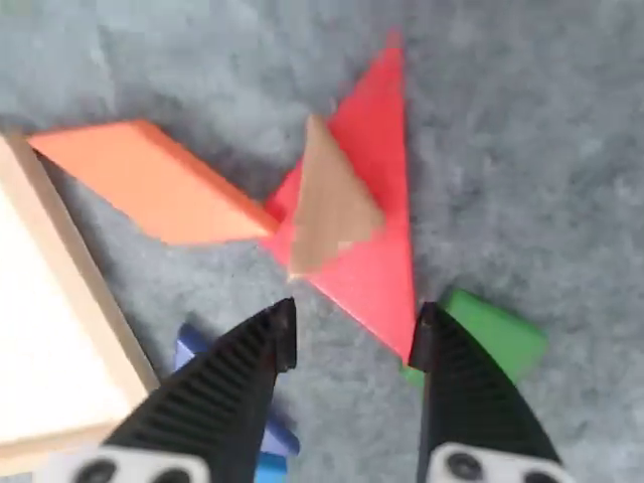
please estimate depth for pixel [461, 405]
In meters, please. ~0.089 meters
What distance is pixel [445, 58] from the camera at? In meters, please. ~0.119 meters
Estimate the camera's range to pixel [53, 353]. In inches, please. ~6.6 inches
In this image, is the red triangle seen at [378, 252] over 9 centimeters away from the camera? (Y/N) Y
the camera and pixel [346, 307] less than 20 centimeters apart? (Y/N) Y
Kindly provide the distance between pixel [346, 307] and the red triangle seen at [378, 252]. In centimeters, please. ~2.3 centimeters
